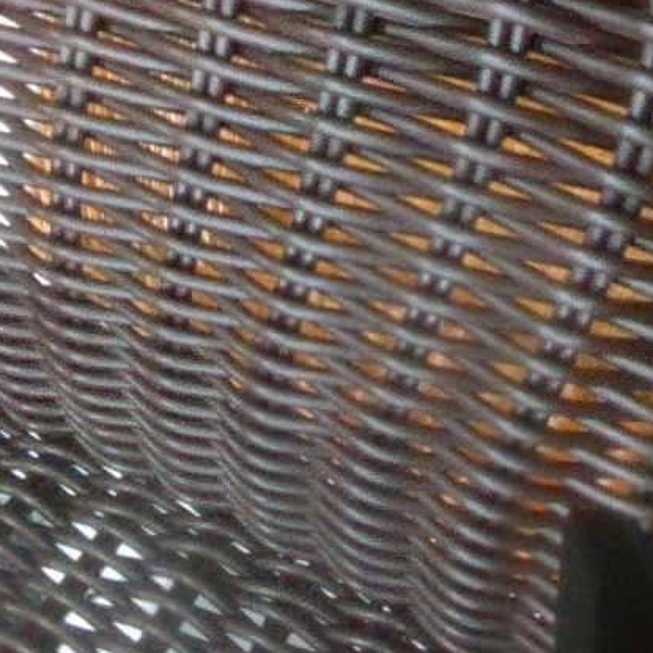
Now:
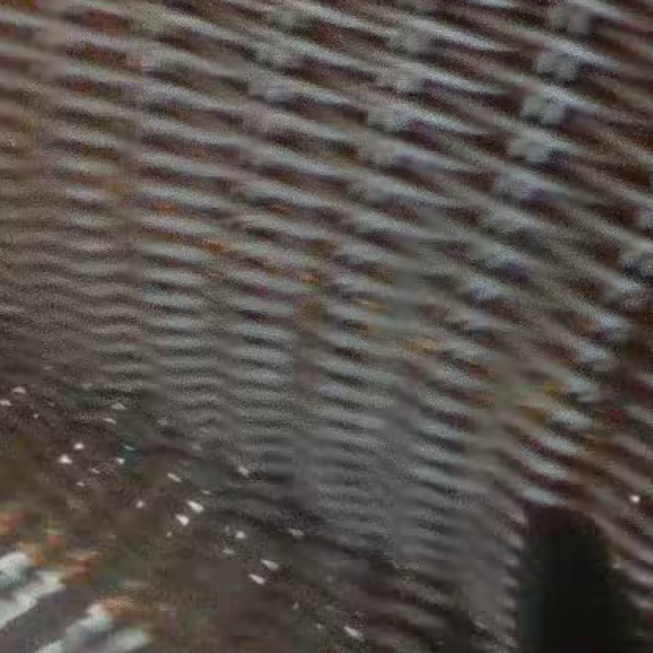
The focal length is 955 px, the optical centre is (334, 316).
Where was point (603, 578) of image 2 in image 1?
on the gripper
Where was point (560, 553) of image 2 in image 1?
on the gripper
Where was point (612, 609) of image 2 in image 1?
on the gripper
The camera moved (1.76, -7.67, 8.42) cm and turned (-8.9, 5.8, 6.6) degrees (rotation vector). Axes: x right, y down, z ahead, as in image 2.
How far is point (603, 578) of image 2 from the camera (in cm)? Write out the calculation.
In image 1: it moves with the camera, so can't triangulate
Estimated depth ~ 10.4 cm
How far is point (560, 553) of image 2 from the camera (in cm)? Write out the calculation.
In image 1: it moves with the camera, so can't triangulate
Estimated depth ~ 10.9 cm
